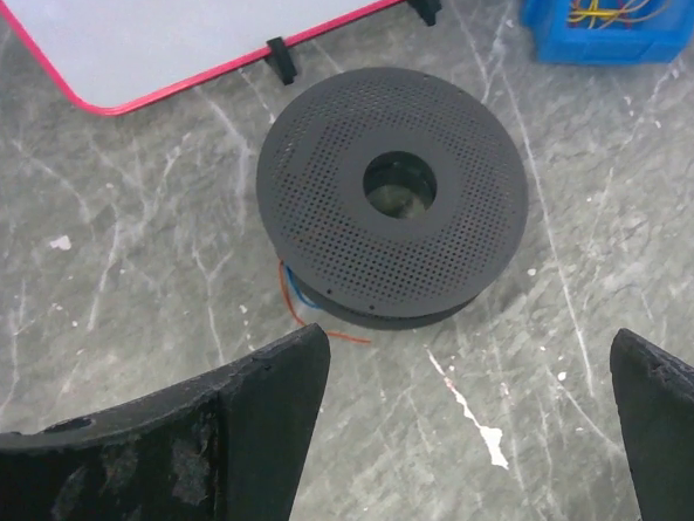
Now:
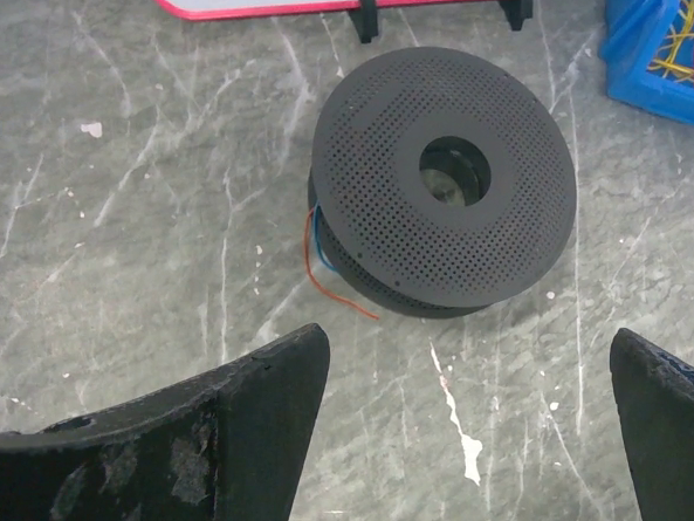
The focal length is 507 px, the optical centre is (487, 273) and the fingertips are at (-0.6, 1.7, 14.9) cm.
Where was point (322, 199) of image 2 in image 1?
[279, 250]
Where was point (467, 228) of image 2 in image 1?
[425, 236]
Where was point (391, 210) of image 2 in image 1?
[348, 240]
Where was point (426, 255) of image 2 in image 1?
[392, 273]
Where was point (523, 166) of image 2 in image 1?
[465, 160]
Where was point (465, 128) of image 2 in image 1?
[399, 140]
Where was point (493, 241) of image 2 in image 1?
[453, 241]
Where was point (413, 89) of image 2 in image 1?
[339, 118]
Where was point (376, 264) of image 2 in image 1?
[346, 295]
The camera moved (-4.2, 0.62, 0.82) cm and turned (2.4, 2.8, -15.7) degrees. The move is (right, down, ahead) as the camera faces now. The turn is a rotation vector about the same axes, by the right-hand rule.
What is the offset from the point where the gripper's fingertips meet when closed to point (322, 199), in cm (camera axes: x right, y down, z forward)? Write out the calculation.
In image 1: (279, 250)
Lens distortion: small
Without the rotation = (279, 250) rotated by (-2.4, -2.8, 15.7) degrees = (262, 211)
Disparity in x = 262 - 322 = -60 px
Pixels from centre = 262 - 487 = -225 px
Depth = (focal length * move right - pixels from centre * move ahead) / disparity = (507 * (-4.2) - (-225) * 0.82) / (-60) = (-2129.4 - (-184.5)) / (-60) = -1944.9 / (-60) = 32.4 cm
Right of the camera = (x - centre x) * depth / focal length = (322 - 487) * 32.4 / 507 = -10.5 cm
Down from the camera = (y - centre y) * depth / focal length = (199 - 273) * 32.4 / 507 = -4.7 cm
Offset = (right, down, depth) - fingertips = (-10.5, -4.7, 32.4) - (-0.6, 1.7, 14.9) = (-9.9, -6.4, 17.5) cm
Between the fingers? no
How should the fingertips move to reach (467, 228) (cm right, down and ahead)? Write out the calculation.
In image 1: (425, 236)
Lens distortion: small
Without the rotation = (425, 236) rotated by (-2.4, -2.8, 15.7) degrees = (410, 238)
Disparity in x = 410 - 467 = -57 px
Pixels from centre = 410 - 487 = -77 px
Depth = (focal length * move right - pixels from centre * move ahead) / disparity = (507 * (-4.2) - (-77) * 0.82) / (-57) = (-2129.4 - (-63.14)) / (-57) = -2066.26 / (-57) = 36.3 cm
Right of the camera = (x - centre x) * depth / focal length = (467 - 487) * 36.3 / 507 = -1.4 cm
Down from the camera = (y - centre y) * depth / focal length = (228 - 273) * 36.3 / 507 = -3.2 cm
Offset = (right, down, depth) - fingertips = (-1.4, -3.2, 36.3) - (-0.6, 1.7, 14.9) = (-0.8, -4.9, 21.4) cm
Between the fingers? no
